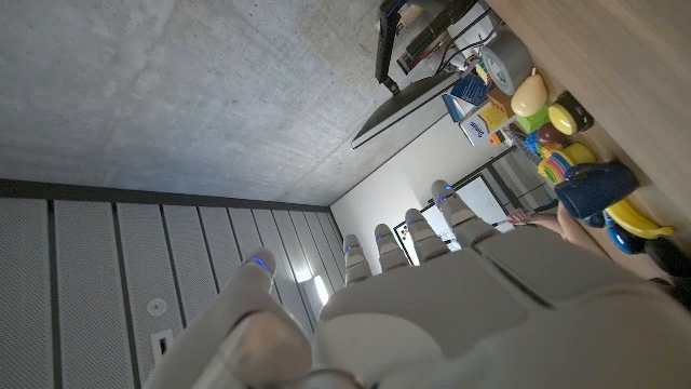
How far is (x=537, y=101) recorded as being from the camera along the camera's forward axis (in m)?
0.546

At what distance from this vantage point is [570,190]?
492mm

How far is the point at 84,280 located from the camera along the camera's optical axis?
3.103 ft

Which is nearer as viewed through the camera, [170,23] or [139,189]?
[170,23]

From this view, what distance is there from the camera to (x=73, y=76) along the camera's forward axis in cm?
71.9

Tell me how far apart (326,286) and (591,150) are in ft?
5.888

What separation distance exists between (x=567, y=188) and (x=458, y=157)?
1.630 meters

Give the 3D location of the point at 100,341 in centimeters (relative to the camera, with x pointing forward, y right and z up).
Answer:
(90.4, -92.8, -47.0)

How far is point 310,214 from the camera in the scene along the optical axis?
231.5 centimetres

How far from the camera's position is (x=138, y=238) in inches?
45.30

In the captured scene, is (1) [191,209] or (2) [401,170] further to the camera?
(2) [401,170]

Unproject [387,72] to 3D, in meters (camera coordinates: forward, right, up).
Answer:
(0.917, 0.155, 0.471)

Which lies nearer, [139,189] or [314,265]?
[139,189]

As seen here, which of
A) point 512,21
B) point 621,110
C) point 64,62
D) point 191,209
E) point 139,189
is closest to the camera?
point 621,110

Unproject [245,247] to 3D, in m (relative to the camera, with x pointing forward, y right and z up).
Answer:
(1.600, -0.676, -0.255)

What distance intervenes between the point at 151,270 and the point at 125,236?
0.187 meters

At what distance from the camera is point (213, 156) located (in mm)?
1255

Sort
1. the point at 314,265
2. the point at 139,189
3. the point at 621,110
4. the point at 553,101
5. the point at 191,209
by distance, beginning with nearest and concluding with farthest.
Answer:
the point at 621,110 → the point at 553,101 → the point at 139,189 → the point at 191,209 → the point at 314,265

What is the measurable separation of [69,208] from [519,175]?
8.193 feet

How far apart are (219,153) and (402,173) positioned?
1.547 m

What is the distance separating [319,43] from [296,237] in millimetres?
1372

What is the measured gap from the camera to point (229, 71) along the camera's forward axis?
36.64 inches

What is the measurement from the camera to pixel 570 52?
1.091 ft
